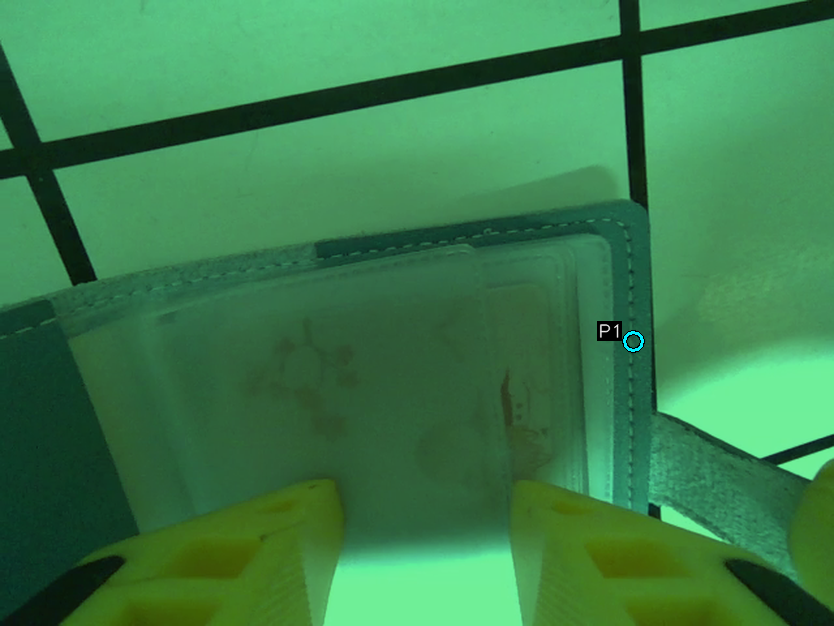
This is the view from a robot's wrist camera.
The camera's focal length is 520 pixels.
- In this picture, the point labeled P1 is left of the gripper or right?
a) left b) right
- b
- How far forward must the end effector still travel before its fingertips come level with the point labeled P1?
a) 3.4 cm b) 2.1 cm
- b
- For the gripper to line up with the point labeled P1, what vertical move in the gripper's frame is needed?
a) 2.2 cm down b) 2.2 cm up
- b
